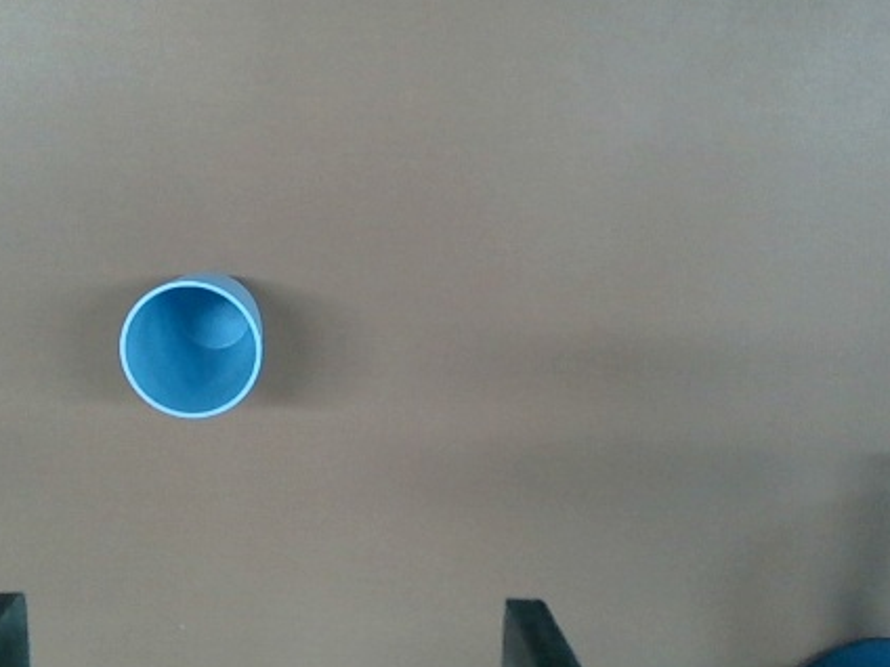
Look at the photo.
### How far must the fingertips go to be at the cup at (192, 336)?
15.6 inches

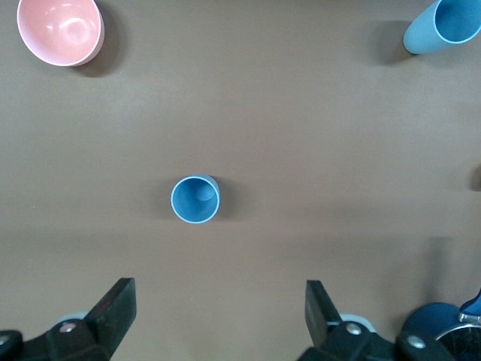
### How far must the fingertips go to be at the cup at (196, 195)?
16.4 inches

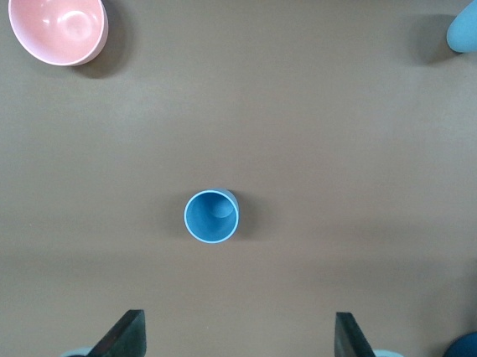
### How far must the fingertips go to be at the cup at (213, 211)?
16.4 inches

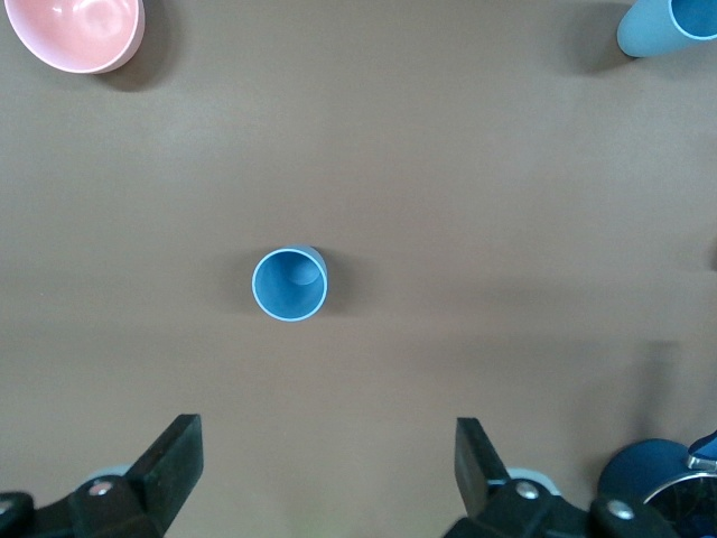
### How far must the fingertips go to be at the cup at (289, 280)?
15.7 inches

